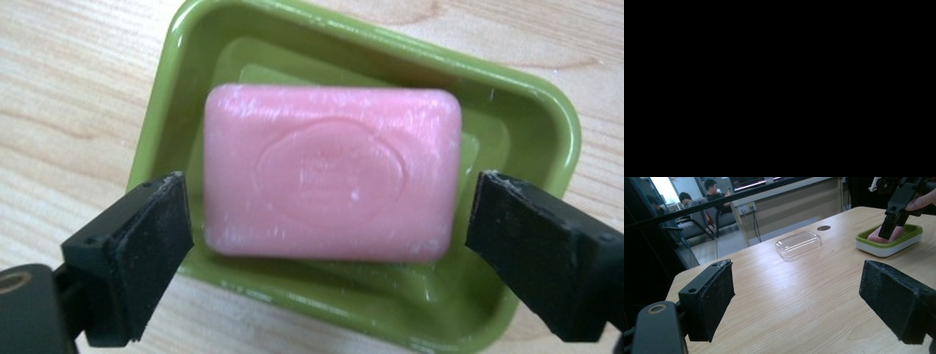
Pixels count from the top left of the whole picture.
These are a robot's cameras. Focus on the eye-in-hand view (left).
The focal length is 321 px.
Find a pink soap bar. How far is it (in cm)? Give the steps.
Position in the image: (332, 173)
Endpoints: (203, 169), (456, 177)
Span in pixels = √((456 − 203)² + (177 − 169)²) = 253 px
Actual span ≈ 7.1 cm
Depth = focal length × actual span ÷ span in pixels = 321 × 7.1 ÷ 253 = 9.0 cm
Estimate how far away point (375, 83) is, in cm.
11.2
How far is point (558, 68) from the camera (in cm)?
12.5
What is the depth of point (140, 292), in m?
0.065
